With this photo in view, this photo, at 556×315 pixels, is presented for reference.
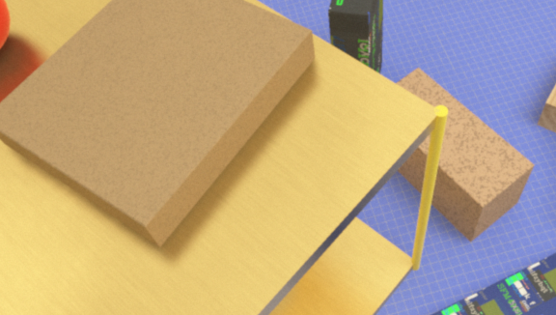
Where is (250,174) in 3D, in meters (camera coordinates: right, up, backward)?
(-0.017, -0.010, -0.379)

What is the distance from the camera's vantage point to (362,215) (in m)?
0.66

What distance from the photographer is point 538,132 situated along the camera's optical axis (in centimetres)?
67.9

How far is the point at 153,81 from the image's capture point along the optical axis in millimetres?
389

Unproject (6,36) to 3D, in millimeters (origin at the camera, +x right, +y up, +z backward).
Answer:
(-195, 87, -447)

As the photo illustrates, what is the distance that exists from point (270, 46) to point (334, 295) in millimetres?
299

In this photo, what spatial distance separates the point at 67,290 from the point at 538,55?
0.62 m

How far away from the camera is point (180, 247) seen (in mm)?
360

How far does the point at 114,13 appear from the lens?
42.6cm

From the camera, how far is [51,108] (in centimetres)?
38.8

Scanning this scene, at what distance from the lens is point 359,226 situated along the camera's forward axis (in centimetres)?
63.3

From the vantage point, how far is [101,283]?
0.35m

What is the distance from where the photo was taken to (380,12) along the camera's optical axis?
0.65 metres

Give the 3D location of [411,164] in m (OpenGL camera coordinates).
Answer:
(0.141, -0.008, -0.633)
